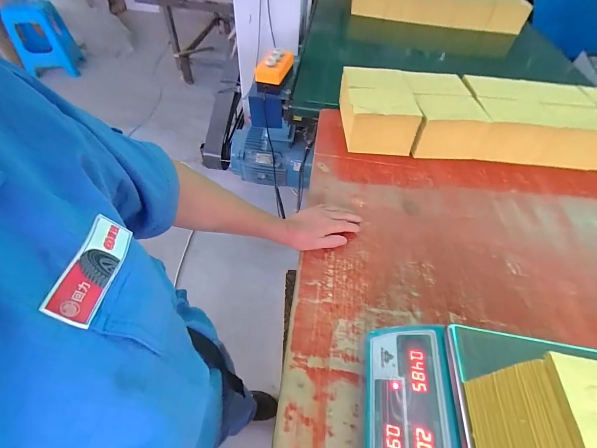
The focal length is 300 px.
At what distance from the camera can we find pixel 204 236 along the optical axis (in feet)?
5.015

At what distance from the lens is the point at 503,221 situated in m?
0.656

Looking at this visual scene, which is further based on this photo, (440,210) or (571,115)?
(571,115)

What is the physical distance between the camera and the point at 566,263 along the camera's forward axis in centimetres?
59.5

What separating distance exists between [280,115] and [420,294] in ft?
2.150

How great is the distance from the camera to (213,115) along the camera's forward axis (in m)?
1.634

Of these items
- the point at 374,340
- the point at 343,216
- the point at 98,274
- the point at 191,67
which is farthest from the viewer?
the point at 191,67

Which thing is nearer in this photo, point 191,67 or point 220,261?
point 220,261

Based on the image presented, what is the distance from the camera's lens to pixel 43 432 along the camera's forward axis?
0.152m

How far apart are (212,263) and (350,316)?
1.104m

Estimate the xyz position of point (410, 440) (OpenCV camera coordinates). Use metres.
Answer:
(0.127, 0.245, 0.336)

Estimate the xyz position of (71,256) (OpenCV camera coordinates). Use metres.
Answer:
(-0.138, 0.020, 0.180)

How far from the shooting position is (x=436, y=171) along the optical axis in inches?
28.97

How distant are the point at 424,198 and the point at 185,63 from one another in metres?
2.201

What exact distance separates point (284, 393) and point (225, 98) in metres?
1.508

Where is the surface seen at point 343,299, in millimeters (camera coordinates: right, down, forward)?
(76, 128, 500)

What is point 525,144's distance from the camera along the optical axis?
2.413 ft

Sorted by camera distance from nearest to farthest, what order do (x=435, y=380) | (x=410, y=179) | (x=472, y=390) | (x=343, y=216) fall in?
(x=472, y=390)
(x=435, y=380)
(x=343, y=216)
(x=410, y=179)

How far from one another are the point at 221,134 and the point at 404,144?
1138 millimetres

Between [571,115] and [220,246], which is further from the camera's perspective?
[220,246]

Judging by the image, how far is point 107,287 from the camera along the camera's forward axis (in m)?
0.192

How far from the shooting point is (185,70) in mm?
2225

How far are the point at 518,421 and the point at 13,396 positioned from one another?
36.5 cm
